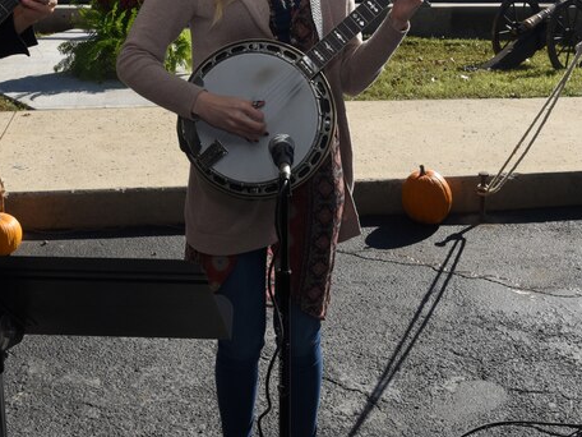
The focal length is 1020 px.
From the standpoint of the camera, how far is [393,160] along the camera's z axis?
6.56m

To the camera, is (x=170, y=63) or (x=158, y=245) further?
(x=170, y=63)

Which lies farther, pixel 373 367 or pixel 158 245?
pixel 158 245

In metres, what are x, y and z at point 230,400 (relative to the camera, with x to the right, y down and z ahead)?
(-0.19, 0.58, 3.28)

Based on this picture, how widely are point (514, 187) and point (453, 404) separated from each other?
8.33ft

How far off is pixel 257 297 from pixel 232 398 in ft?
1.17

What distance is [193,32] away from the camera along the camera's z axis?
10.3ft

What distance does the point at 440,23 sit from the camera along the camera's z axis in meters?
12.6

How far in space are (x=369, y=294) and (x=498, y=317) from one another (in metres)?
0.64

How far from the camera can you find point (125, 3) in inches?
341

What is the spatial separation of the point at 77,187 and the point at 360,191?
167 cm

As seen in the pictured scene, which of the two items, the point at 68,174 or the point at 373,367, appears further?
the point at 68,174

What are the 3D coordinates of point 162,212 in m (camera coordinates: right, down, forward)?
(-0.75, -0.04, 5.98)

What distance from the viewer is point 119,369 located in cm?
431

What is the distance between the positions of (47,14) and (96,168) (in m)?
3.40

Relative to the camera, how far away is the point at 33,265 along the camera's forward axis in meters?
1.82

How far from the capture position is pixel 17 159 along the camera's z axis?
642 centimetres

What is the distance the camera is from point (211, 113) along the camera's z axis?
2.90m

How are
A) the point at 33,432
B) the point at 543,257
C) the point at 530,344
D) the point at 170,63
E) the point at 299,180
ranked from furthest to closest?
the point at 170,63 → the point at 543,257 → the point at 530,344 → the point at 33,432 → the point at 299,180

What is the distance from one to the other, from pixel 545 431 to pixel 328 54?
179 cm

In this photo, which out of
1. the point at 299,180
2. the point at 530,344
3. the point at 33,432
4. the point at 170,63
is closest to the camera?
the point at 299,180

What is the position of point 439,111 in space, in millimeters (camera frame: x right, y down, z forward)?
(1160, -833, 7915)

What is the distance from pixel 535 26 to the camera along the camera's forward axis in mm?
10119
